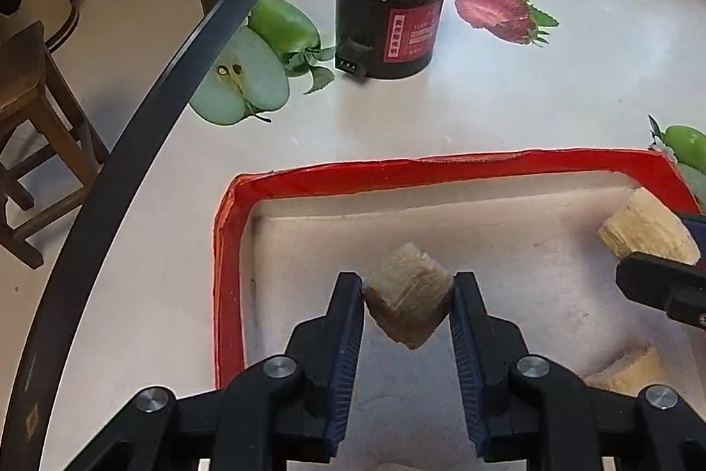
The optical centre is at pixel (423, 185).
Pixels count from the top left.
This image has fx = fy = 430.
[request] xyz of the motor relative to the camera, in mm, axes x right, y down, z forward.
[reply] (-7, -78, 195)
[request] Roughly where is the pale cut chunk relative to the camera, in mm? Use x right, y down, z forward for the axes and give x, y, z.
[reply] (1, 33, 107)
